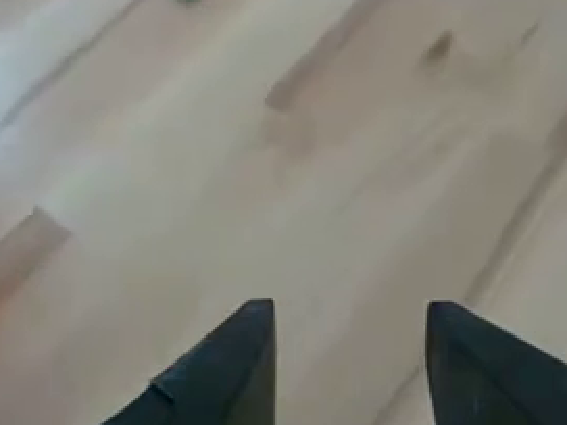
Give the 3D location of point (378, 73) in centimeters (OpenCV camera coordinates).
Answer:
(4.2, -6.1, 29.7)

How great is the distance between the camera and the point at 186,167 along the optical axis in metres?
0.286

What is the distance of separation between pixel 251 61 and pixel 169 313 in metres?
0.123

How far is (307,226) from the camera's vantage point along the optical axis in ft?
0.874

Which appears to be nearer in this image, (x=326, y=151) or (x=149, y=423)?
(x=149, y=423)

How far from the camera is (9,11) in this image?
1.125 feet

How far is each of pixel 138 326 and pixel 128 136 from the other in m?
0.088

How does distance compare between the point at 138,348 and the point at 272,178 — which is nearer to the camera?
the point at 138,348

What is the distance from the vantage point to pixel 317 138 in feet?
0.935

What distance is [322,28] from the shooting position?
0.314 metres

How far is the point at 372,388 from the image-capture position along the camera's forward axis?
0.234 meters

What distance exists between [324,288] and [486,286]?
60mm

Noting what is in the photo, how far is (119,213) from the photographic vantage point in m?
0.279

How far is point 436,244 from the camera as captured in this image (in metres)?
0.256

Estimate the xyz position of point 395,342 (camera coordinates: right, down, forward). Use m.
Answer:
(0.040, 0.046, 0.240)

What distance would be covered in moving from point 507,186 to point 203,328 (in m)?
0.130

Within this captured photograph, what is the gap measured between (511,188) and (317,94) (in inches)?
3.60

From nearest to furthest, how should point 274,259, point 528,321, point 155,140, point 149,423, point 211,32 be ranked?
point 149,423 < point 528,321 < point 274,259 < point 155,140 < point 211,32

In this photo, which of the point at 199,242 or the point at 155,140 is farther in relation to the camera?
the point at 155,140

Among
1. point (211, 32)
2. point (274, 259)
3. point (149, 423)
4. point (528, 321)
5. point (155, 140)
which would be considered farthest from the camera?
point (211, 32)

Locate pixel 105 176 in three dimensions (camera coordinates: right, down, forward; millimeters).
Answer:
(-76, -16, 289)

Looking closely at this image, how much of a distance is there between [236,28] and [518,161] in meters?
0.143

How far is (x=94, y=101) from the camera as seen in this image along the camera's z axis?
309 millimetres
